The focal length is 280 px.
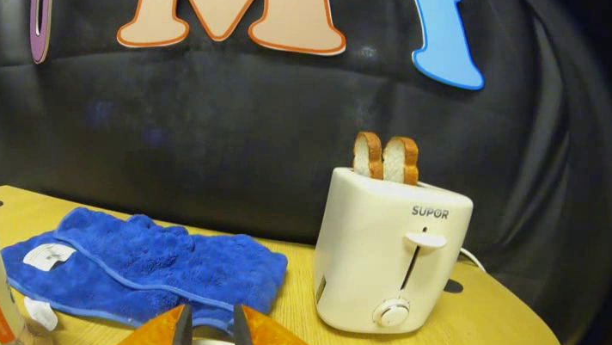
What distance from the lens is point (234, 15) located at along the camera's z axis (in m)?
0.36

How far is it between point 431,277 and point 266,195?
11.83 inches

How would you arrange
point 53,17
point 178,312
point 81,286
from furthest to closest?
point 53,17
point 81,286
point 178,312

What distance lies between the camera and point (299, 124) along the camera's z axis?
1.391 feet

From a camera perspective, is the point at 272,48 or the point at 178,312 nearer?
the point at 178,312

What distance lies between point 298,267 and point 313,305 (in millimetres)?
111

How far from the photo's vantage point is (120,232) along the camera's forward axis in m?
0.32

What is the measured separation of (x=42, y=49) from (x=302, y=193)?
0.59m

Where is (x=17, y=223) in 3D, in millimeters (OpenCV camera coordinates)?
(-483, 96, 266)

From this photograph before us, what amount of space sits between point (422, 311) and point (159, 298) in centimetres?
25.9

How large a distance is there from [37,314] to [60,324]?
0.03 meters

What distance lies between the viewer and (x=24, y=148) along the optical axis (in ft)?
1.18

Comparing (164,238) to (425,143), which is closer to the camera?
(164,238)

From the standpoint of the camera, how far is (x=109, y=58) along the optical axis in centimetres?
34.6

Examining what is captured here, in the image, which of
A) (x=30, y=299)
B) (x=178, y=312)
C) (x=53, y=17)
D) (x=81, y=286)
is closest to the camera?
(x=178, y=312)

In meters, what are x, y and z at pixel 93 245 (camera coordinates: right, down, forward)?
(-0.267, 0.108, 0.262)

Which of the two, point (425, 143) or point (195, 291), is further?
point (425, 143)

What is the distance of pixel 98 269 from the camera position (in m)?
0.22

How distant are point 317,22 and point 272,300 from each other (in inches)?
17.66

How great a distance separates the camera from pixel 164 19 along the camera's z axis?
0.34 metres

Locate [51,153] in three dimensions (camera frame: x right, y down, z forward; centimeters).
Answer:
(-50.3, -5.6, 37.5)

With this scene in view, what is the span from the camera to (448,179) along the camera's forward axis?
0.46 m

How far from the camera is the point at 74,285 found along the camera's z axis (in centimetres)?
18.3
